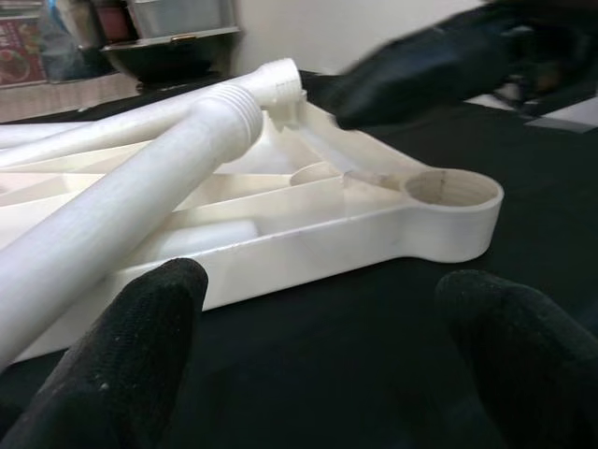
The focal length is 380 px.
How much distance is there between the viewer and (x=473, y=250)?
22.2 cm

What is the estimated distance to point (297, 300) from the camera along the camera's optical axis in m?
0.209

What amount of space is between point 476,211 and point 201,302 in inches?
6.70

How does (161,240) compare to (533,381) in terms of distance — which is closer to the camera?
(533,381)

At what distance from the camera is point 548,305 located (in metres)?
0.071

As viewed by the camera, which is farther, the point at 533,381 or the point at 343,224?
the point at 343,224

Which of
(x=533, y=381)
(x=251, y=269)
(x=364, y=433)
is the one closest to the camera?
(x=533, y=381)

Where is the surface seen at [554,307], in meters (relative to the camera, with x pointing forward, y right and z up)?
(0.070, 0.048, -0.015)

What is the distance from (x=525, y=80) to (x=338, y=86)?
0.076m

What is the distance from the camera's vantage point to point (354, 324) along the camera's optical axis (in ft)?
0.630

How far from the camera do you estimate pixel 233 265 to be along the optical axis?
0.192 m

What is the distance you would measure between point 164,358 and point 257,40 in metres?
1.032

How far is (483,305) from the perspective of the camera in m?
0.082

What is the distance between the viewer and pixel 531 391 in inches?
2.64

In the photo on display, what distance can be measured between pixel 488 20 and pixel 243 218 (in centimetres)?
15.3

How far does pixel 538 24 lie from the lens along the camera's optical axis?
0.141 meters

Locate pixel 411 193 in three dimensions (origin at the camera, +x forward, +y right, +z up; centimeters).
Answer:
(24.2, 7.1, 2.0)

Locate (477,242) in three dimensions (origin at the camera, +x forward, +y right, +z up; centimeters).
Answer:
(22.0, 10.4, -1.1)

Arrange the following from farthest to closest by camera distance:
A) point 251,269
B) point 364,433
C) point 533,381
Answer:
point 251,269 > point 364,433 > point 533,381

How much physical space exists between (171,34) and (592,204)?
934 millimetres

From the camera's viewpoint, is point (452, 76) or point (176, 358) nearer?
point (176, 358)

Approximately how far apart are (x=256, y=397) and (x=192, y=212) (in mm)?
107

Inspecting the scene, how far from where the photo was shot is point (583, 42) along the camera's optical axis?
13.6 cm
